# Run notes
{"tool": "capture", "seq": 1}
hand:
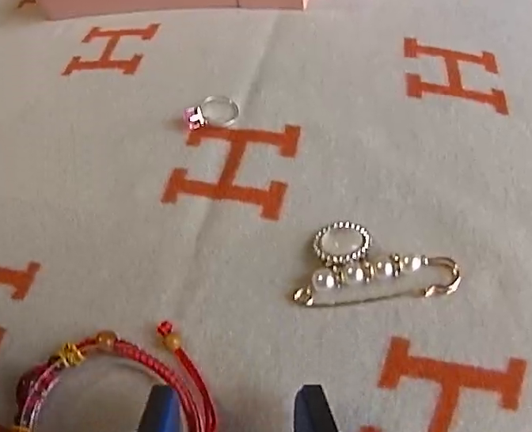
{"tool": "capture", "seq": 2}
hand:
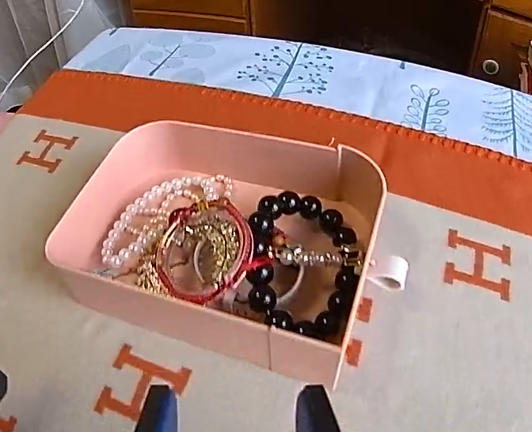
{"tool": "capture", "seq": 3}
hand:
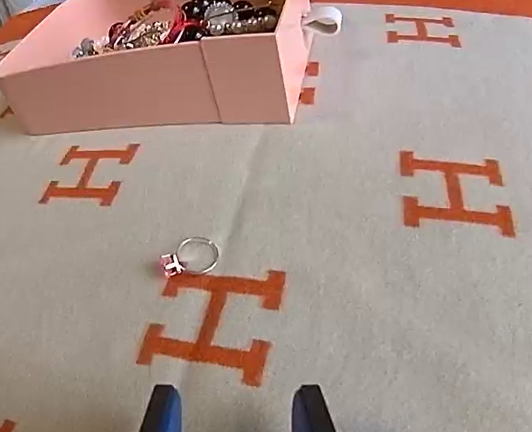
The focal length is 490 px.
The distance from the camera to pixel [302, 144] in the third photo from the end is 186 millimeters.
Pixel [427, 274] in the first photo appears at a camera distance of 151 millimeters.
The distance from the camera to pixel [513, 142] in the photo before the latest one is 368 millimeters.
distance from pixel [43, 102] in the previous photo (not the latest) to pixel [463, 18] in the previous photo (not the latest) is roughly 890 millimeters
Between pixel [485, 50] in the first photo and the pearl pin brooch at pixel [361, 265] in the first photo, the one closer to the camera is the pearl pin brooch at pixel [361, 265] in the first photo.
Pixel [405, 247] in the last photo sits 173 millimeters from the camera.
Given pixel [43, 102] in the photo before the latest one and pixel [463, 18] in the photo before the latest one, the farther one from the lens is pixel [463, 18] in the photo before the latest one.
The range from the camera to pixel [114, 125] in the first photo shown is 206 millimeters.
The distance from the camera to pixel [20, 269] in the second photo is 304 millimeters.
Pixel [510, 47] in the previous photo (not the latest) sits 827 millimeters from the camera.
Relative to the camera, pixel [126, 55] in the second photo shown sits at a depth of 477 millimeters.
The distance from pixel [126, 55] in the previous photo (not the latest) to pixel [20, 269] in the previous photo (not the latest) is 270 millimeters.
